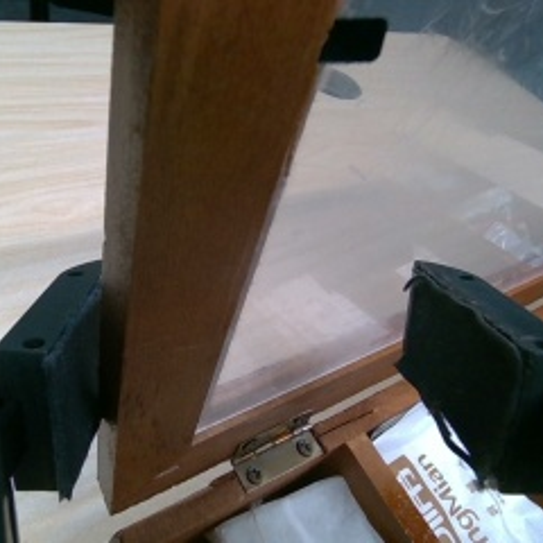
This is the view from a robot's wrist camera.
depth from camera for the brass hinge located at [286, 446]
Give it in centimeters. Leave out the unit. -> 12.7
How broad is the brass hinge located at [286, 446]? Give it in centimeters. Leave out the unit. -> 1.0
